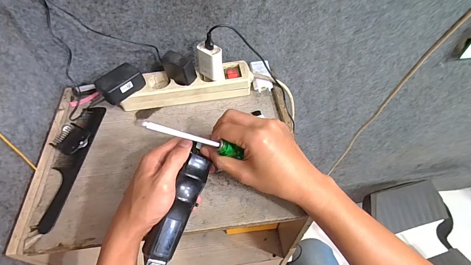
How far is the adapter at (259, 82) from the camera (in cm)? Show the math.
Edge pixels: (258, 60), (264, 90)
True size ≈ 5.9 cm
Size in the image = √((264 − 258)² + (90 − 60)²) = 31 px
Focal length ≈ 270 px
Distance from the camera = focal length × true size ÷ size in the image = 270 × 5.9 ÷ 31 = 51.4 cm
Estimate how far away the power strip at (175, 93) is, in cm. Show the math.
Edge pixels: (120, 103), (251, 85)
True size ≈ 24.3 cm
Size in the image = √((251 − 120)² + (103 − 85)²) = 132 px
Distance from the camera = focal length × true size ÷ size in the image = 270 × 24.3 ÷ 132 = 49.7 cm
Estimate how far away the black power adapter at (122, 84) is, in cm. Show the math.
Edge pixels: (102, 95), (139, 70)
True size ≈ 7.5 cm
Size in the image = √((139 − 102)² + (95 − 70)²) = 45 px
Distance from the camera = focal length × true size ÷ size in the image = 270 × 7.5 ÷ 45 = 45.0 cm
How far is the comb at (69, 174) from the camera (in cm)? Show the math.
Edge pixels: (96, 107), (39, 234)
True size ≈ 21.9 cm
Size in the image = √((96 − 39)² + (234 − 107)²) = 139 px
Distance from the camera = focal length × true size ÷ size in the image = 270 × 21.9 ÷ 139 = 42.5 cm
